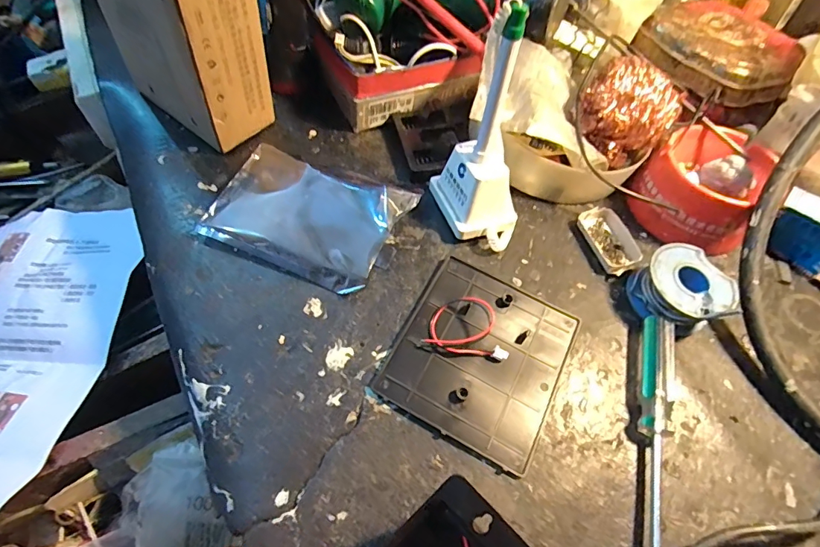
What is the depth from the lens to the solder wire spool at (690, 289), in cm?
28.7
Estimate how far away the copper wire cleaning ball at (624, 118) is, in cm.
32.3
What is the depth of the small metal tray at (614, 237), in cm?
31.8
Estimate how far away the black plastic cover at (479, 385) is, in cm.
26.7
